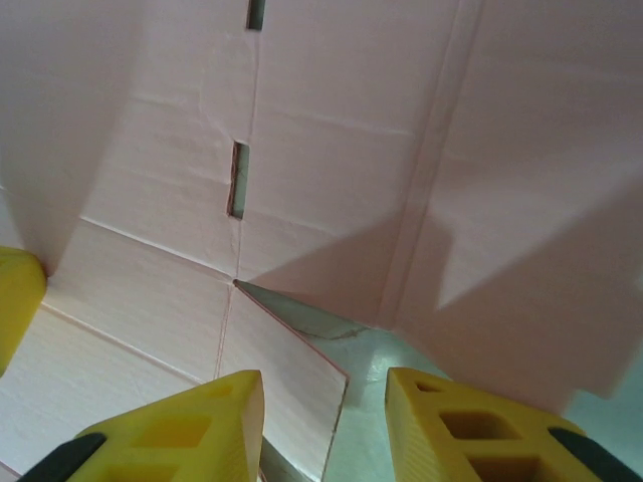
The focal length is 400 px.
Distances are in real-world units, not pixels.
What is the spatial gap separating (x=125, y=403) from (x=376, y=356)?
0.102 metres

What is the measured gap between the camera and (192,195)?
111mm

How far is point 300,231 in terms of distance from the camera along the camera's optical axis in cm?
10.1

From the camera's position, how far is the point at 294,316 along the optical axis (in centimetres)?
10.8

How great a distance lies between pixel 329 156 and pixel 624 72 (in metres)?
0.058

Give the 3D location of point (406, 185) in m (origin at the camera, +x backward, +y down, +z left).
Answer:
(-0.088, -0.013, -0.020)

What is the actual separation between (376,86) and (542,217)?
1.73 inches

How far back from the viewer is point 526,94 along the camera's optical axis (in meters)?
0.076

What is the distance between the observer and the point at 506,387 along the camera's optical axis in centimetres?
9.0

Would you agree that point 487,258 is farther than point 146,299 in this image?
No

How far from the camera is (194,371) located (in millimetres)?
128

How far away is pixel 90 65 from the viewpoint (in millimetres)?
113

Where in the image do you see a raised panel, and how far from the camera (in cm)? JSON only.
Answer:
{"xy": [522, 181], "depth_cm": 8.0}

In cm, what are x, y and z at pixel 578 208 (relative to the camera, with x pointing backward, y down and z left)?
(-7.7, -0.7, -5.1)

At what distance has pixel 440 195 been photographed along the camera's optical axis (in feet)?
0.283

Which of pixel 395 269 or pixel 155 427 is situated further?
pixel 395 269
